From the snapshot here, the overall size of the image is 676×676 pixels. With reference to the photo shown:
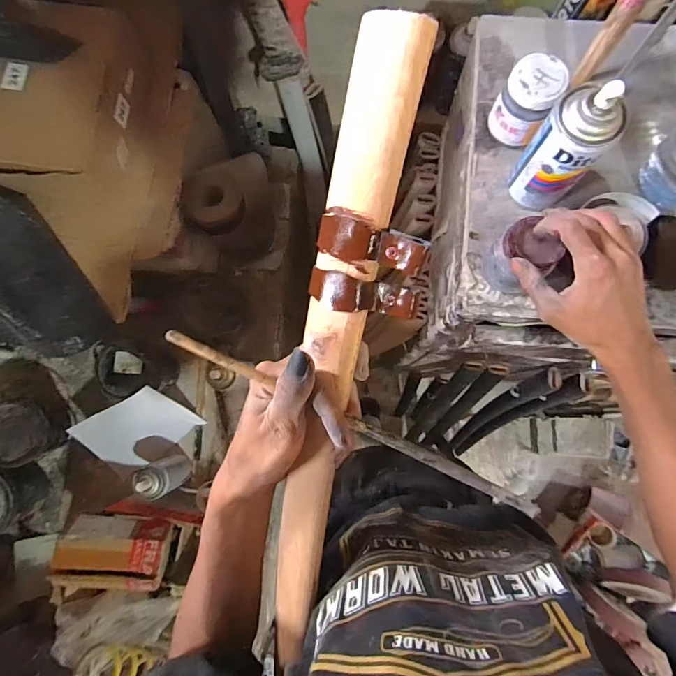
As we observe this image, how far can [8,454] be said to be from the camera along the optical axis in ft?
2.507

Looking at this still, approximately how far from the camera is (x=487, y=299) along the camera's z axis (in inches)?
18.52

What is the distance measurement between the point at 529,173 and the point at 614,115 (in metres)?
0.091

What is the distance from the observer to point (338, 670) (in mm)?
238

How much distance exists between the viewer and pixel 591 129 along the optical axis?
0.360 metres

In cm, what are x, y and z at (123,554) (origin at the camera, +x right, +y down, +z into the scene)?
(-36.2, 36.6, 68.2)

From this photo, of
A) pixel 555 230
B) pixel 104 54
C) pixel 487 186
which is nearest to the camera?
pixel 555 230

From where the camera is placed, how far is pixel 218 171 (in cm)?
70.5

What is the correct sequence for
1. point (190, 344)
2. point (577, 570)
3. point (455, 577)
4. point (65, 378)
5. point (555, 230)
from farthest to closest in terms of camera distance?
point (577, 570)
point (65, 378)
point (555, 230)
point (455, 577)
point (190, 344)

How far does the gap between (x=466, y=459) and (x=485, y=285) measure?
102.0cm

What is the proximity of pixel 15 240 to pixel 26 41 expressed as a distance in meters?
0.276

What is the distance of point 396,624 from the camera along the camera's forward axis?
0.847 ft

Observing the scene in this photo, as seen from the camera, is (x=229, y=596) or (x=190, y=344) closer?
(x=190, y=344)

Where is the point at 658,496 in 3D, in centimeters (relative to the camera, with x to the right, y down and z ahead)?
(27.8, 13.8, 35.1)

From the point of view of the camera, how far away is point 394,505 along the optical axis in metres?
0.427

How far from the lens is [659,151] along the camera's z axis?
1.507 ft

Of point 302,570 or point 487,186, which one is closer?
point 302,570

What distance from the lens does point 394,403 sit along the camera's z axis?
1423 mm

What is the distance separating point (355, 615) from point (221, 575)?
0.114 metres

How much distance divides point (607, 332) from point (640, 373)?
0.146 feet

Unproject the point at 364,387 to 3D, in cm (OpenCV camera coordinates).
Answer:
(9.5, 17.7, 143.4)

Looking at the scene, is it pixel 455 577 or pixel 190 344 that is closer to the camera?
pixel 190 344

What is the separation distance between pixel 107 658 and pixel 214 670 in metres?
0.499
